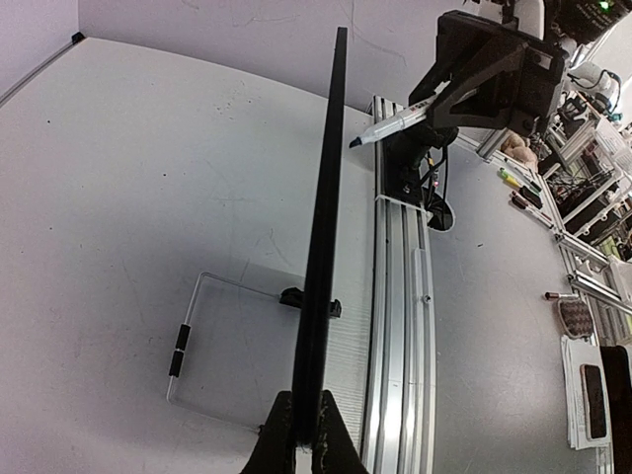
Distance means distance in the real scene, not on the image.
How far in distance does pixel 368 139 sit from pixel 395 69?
0.58 meters

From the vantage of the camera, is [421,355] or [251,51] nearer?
[421,355]

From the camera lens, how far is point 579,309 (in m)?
0.53

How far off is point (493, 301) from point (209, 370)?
1.446 feet

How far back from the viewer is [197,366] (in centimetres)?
31.7

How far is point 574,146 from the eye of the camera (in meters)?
2.23

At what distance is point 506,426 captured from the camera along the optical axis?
366 mm

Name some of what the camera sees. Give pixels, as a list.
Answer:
- whiteboard (326, 197)

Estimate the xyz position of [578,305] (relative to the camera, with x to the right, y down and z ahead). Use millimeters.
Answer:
(571, 158, 539)

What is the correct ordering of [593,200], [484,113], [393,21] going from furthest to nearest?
[593,200] → [393,21] → [484,113]

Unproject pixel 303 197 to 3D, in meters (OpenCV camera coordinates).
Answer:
(-0.006, -0.049, 0.493)

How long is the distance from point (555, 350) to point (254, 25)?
85.9cm

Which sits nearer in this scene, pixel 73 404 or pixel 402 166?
pixel 73 404

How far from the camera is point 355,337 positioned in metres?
0.39

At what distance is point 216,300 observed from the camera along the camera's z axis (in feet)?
1.20

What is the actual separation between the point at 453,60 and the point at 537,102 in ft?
0.22

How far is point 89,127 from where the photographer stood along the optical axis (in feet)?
1.46

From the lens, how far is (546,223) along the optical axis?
2.229 feet
